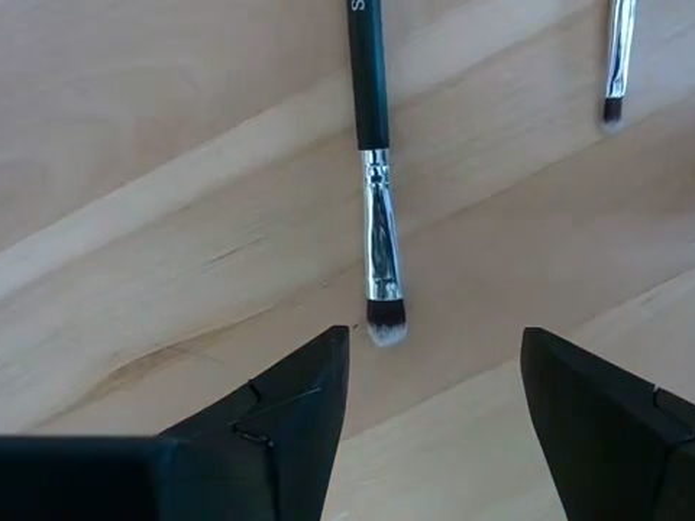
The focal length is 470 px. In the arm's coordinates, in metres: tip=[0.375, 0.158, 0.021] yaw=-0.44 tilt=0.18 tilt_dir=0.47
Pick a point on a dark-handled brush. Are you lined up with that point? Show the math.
Dark-handled brush: pixel (365, 28)
Where the gripper would land: (417, 313)
Error right in the image ≈ -0.014 m
Error up in the image ≈ 0.074 m
Image right, in the arm's axes = (cos(yaw), sin(yaw)) = (cos(-0.44), sin(-0.44)) = (0.905, -0.426)
Image up, in the arm's axes = (-sin(yaw), cos(yaw)) = (0.426, 0.905)
Move = error right * image right + error up * image up = -0.014 * (0.905, -0.426) + 0.074 * (0.426, 0.905) = (0.019, 0.073) m
Goal = tip + move = (0.375, 0.158) + (0.019, 0.073) = (0.394, 0.231) m
Distance to move = sqrt(0.019^2 + 0.073^2) = 0.075 m
Lined up (within 0.02 m)? 0.075 >= 0.02, so no
